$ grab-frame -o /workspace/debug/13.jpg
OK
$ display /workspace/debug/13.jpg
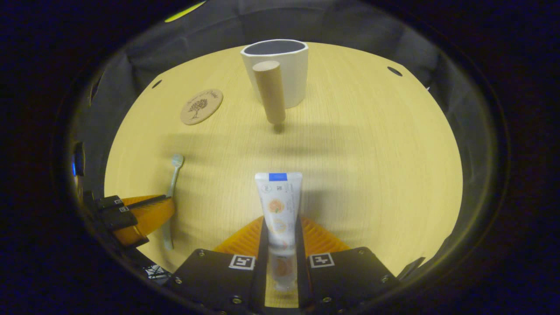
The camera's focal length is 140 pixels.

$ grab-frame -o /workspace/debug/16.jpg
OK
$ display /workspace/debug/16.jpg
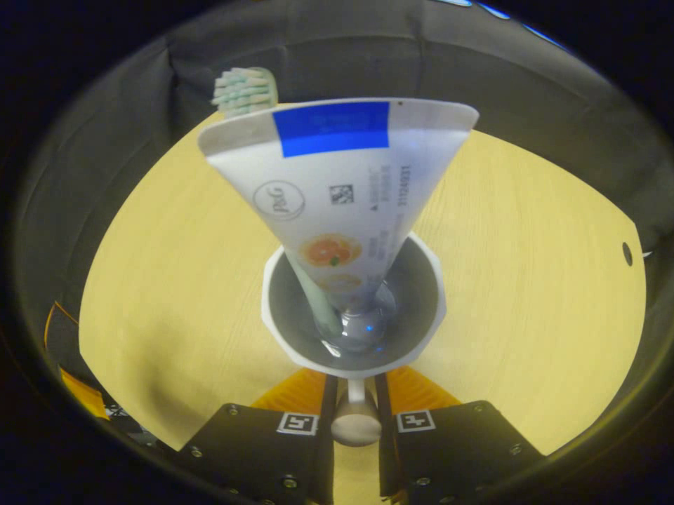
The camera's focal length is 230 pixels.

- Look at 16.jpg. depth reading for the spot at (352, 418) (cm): 6.5
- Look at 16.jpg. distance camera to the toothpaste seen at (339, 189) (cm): 4.2
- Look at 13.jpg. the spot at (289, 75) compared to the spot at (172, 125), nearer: spot at (289, 75)
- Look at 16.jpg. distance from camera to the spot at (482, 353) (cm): 14.9
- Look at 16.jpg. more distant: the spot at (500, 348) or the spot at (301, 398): spot at (500, 348)
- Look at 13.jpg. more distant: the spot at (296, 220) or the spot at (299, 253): spot at (296, 220)
